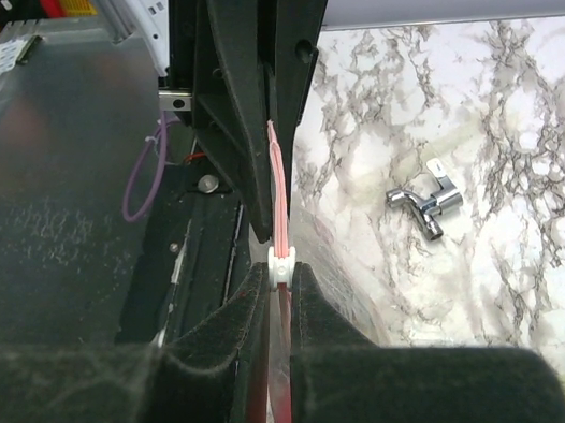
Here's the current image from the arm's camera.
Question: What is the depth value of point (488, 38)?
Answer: Roughly 648 mm

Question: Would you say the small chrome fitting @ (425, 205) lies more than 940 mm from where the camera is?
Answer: No

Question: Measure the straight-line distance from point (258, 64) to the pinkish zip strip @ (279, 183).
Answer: Roughly 50 mm

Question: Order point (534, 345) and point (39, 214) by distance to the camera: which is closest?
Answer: Point (534, 345)

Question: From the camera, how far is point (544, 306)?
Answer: Roughly 435 mm

